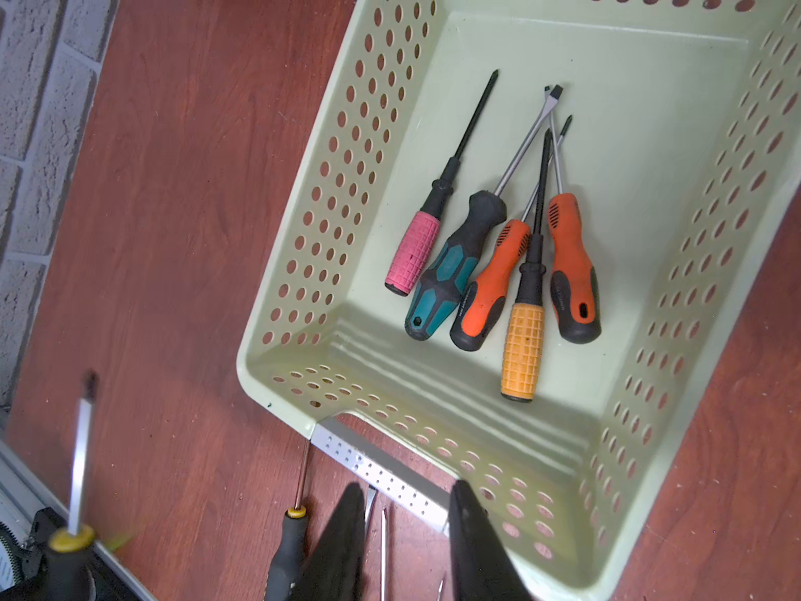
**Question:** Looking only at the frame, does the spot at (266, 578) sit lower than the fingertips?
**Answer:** yes

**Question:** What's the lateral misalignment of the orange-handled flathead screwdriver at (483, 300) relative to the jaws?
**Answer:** 4 centimeters right

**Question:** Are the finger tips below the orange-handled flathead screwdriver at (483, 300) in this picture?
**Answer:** yes

